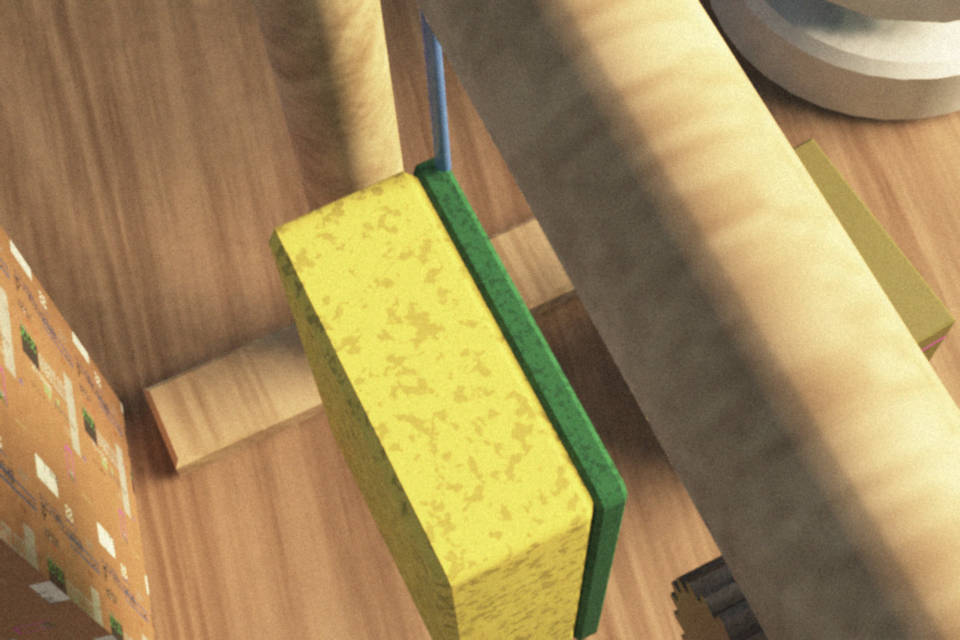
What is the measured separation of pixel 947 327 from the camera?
1.503ft

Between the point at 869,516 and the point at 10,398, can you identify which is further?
the point at 10,398

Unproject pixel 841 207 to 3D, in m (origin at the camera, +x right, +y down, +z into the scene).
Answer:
(0.107, -0.033, 0.470)

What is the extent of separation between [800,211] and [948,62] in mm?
405

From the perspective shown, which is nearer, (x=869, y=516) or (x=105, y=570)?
(x=869, y=516)

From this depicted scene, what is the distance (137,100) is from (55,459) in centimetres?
20.1

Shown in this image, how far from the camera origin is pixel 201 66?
1.901 ft

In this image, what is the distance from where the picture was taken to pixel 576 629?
357 millimetres

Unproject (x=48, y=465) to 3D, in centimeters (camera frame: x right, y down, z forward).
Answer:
(-10.9, 3.7, 40.1)

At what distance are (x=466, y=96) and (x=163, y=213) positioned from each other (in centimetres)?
11.5

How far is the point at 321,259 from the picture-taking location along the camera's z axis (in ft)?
0.93

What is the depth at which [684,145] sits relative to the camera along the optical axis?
0.515 ft

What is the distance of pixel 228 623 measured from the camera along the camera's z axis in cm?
50.0

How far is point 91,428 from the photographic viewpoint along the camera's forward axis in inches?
18.39

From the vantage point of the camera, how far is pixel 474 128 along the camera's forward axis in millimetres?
567

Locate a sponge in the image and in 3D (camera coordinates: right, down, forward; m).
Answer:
(453, 412), at (-0.005, 0.016, 0.271)

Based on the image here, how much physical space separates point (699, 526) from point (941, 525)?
371 mm

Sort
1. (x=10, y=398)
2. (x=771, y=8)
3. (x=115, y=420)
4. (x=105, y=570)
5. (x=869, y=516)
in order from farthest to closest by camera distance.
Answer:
(x=771, y=8) → (x=115, y=420) → (x=105, y=570) → (x=10, y=398) → (x=869, y=516)
